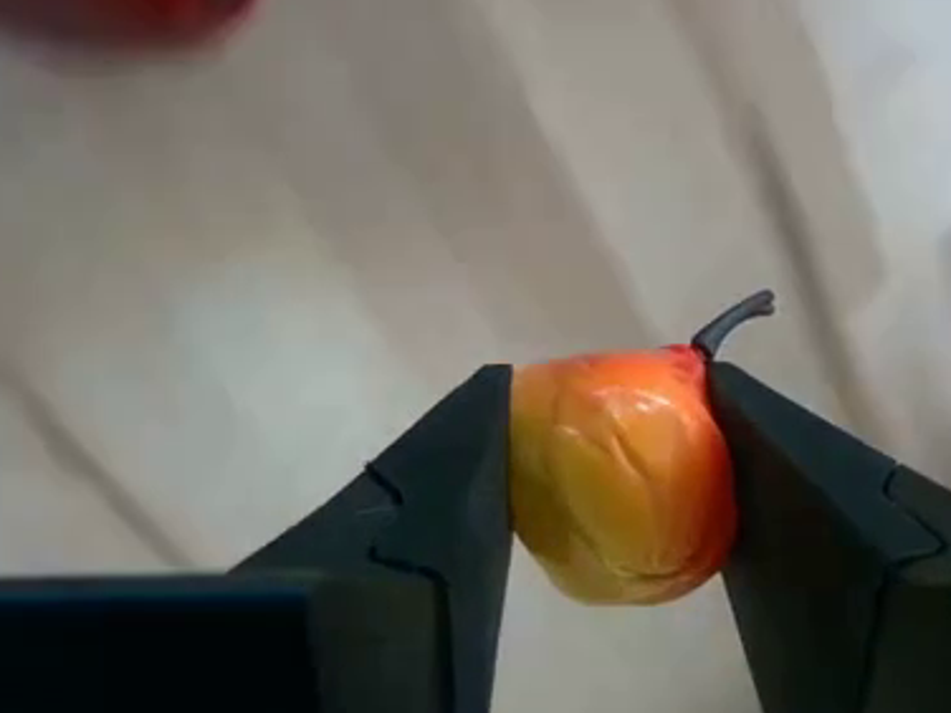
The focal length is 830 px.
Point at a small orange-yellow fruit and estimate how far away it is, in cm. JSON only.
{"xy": [610, 479], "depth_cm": 8.4}
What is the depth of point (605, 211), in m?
0.16
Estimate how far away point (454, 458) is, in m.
0.08
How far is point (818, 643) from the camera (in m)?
0.07
